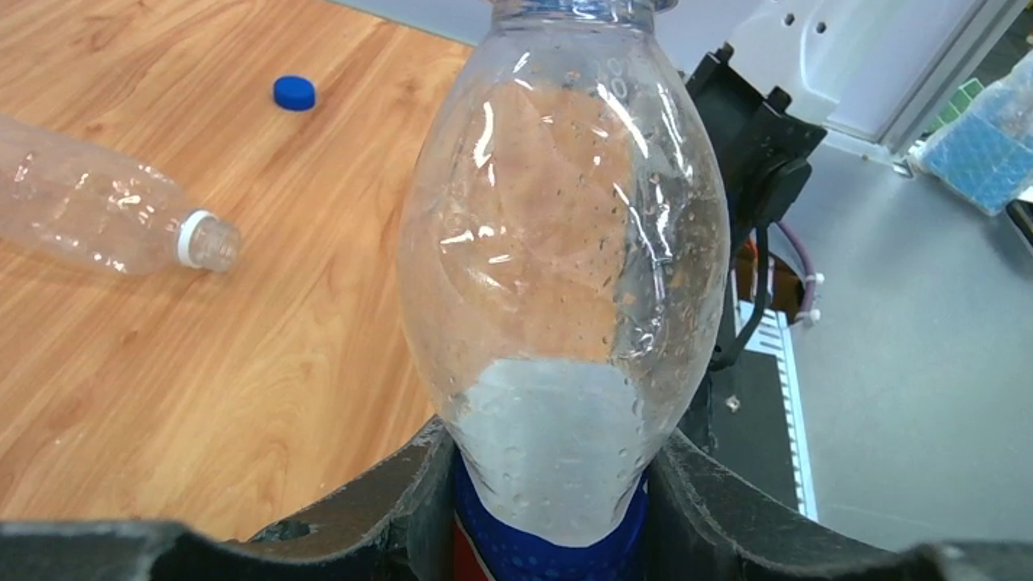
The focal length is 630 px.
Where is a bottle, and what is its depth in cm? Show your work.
Location: (38, 187)
Opposite edges: (59, 257), (95, 145)
Apparent size = √((95 - 59)² + (257 - 145)²) = 118 px
Physical size ≈ 6.1 cm
Distance from the camera = focal length · physical size / apparent size = 630 · 6.1 / 118 = 32.6 cm
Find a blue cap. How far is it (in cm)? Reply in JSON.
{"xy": [293, 89], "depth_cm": 47.0}
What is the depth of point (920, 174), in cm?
67.8
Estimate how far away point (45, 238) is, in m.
0.317
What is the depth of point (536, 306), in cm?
8.1
